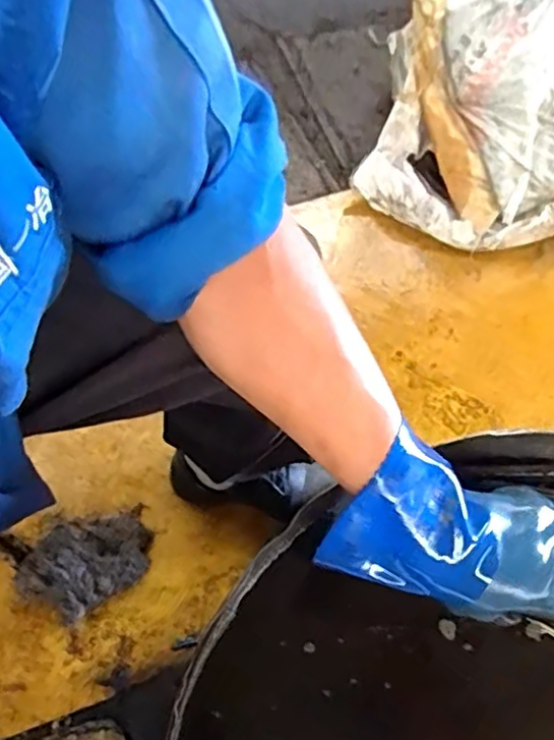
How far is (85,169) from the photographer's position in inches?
12.86

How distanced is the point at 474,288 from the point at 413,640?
816mm

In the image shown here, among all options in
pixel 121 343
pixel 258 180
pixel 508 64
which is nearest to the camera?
pixel 258 180

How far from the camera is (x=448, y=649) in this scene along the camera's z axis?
0.487m

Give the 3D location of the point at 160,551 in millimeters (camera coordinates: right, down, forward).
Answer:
(-170, 269, 880)

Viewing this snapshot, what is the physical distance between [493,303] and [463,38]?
42.0cm

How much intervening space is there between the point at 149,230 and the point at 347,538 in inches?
9.13

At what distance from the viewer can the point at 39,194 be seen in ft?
1.004

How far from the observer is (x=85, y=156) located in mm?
321

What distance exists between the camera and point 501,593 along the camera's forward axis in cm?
43.8

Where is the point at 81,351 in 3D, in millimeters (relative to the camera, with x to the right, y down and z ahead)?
(-148, -6, 499)

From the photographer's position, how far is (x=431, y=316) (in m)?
1.147

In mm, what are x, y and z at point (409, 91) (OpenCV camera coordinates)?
(236, -462, 1288)

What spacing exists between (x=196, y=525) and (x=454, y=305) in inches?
23.56

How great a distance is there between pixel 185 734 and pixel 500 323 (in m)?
0.936

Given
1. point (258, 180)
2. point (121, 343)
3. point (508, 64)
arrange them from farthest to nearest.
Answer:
point (508, 64)
point (121, 343)
point (258, 180)

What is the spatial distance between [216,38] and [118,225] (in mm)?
95

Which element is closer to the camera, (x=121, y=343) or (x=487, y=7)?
(x=121, y=343)

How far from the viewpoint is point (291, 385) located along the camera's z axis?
1.355 ft

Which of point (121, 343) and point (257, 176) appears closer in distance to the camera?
point (257, 176)

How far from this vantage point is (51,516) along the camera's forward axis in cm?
90.1

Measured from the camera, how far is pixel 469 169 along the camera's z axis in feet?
4.105

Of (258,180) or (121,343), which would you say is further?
(121,343)
